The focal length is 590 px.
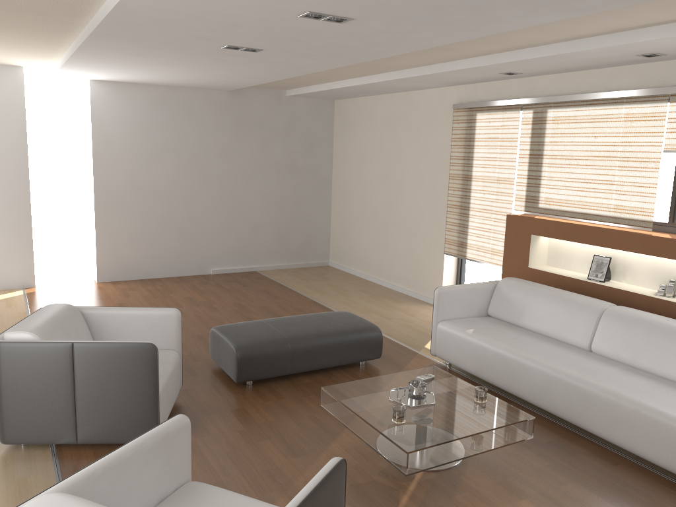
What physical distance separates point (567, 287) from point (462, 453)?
2588mm

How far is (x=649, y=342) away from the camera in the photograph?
12.9 feet

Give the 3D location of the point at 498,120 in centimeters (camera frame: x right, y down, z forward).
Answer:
(161, -134, 590)

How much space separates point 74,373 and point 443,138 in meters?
4.75

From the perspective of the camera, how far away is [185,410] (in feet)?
12.9

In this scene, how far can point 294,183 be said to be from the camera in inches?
340

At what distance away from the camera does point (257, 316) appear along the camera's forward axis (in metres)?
6.21

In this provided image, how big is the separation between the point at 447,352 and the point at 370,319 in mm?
1536

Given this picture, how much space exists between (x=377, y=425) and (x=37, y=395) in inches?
74.7

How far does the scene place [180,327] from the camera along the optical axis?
4015 millimetres

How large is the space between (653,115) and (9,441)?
4934mm

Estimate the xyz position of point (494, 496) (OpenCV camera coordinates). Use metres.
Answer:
(0.82, 1.27, 3.07)

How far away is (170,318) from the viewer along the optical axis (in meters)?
3.98

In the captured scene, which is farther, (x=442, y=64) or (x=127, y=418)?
(x=442, y=64)

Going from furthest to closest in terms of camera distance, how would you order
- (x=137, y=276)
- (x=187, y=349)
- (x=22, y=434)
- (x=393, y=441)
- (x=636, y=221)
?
(x=137, y=276) → (x=187, y=349) → (x=636, y=221) → (x=22, y=434) → (x=393, y=441)

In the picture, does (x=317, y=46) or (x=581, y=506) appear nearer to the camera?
(x=581, y=506)

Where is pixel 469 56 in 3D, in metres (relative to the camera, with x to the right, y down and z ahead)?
(1.13, -1.68, 5.00)

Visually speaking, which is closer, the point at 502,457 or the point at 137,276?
the point at 502,457

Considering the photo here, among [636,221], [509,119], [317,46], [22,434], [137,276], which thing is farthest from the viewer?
[137,276]

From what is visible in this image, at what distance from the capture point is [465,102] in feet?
20.7

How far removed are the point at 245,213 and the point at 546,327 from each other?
4884 mm

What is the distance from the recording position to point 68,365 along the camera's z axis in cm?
326

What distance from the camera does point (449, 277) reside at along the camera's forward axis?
270 inches
